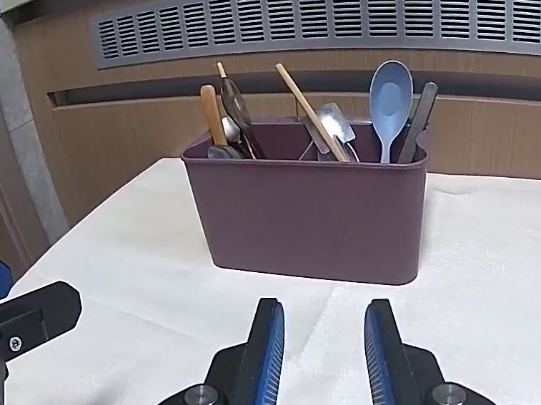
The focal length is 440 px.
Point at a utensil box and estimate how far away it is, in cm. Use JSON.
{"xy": [280, 215], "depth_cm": 32.9}
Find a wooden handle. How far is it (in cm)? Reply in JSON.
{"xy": [209, 99], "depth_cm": 35.0}
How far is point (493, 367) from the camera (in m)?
0.255
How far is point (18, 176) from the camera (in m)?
0.622
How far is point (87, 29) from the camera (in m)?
0.533
